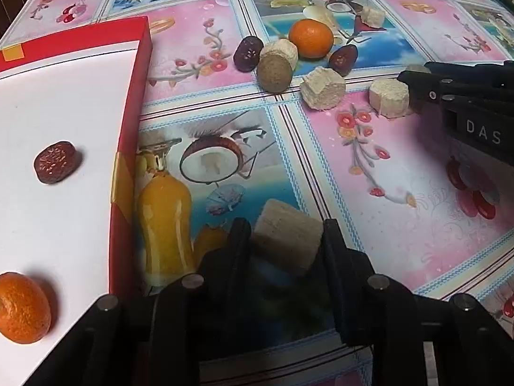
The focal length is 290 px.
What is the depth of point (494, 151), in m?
0.098
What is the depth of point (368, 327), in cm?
6.5
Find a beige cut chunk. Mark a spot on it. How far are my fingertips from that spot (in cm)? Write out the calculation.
Where the fingertips would meet: pixel (285, 227), depth ≈ 13.1 cm
Beige cut chunk: pixel (284, 236), depth ≈ 10.7 cm
Forward = object depth - fingertip depth = 10.7 - 13.1 = -2.4 cm
Right of the fingertips ≈ 0.0 cm
Down from the fingertips ≈ -0.3 cm
Total distance = sqrt(forward^2 + right^2 + down^2) = sqrt((-2.4)^2 + 0.0^2 + (-0.3)^2) = 2.4 cm
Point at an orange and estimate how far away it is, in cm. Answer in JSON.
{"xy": [311, 36], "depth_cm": 18.3}
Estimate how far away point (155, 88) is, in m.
0.177
